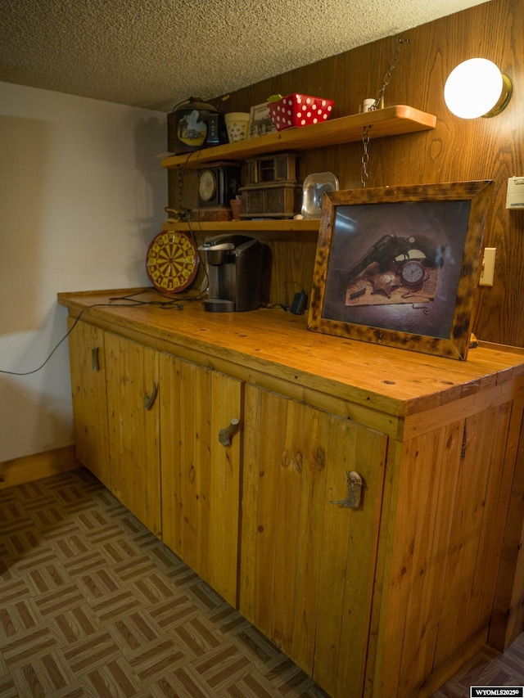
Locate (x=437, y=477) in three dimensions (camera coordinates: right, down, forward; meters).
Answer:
(0.43, 0.32, 1.24)

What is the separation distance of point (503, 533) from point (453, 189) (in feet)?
3.54

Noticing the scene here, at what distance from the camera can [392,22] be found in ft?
5.42

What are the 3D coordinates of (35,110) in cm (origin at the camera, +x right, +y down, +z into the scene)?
(-110, -116, 244)

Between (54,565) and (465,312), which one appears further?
(54,565)

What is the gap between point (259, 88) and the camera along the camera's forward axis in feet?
7.48

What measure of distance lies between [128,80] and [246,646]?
7.74 feet

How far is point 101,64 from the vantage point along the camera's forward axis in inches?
82.4

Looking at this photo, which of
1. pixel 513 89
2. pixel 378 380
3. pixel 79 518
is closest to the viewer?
pixel 378 380

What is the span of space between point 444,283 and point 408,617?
90 centimetres

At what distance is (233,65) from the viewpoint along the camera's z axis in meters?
2.09

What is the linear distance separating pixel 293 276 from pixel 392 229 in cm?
69

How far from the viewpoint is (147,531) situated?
2.26m

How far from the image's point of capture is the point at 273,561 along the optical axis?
1.49 metres

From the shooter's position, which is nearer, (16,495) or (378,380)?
(378,380)

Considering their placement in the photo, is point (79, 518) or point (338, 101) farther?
point (79, 518)

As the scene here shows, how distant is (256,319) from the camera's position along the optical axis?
2.04m

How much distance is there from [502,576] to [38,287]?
94.0 inches

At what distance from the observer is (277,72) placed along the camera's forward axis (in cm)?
215

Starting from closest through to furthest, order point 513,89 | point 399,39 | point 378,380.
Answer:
point 378,380
point 513,89
point 399,39

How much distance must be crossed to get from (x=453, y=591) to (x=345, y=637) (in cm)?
37

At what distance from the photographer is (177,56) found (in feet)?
6.51

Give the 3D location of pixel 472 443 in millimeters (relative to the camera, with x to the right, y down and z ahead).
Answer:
(555, 249, 1328)
